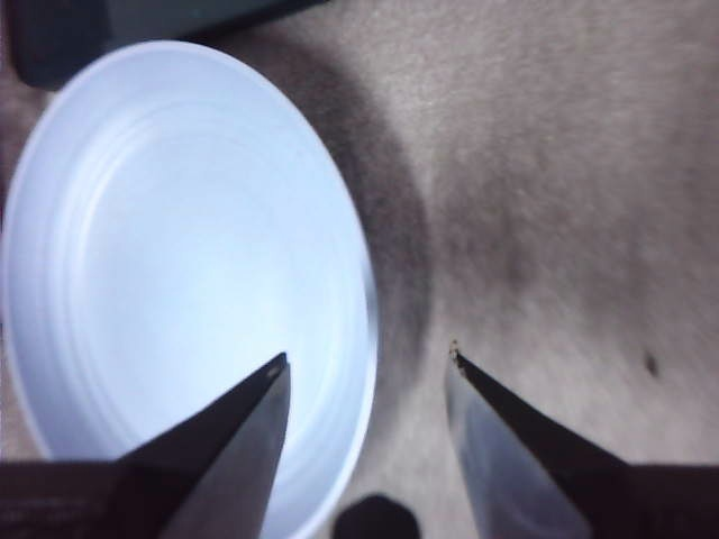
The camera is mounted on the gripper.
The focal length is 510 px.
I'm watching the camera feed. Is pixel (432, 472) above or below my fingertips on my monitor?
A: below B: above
A: below
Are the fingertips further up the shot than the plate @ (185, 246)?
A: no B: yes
A: no
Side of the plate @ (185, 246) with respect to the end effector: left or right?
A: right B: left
B: left
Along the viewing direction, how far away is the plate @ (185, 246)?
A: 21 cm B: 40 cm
A: 21 cm
